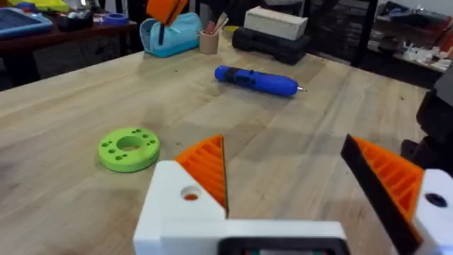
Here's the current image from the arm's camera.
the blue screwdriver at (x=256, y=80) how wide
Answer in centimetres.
4.5 centimetres

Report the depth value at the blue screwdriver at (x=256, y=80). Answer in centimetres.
61.3 centimetres

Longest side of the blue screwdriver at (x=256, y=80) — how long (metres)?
0.207 metres

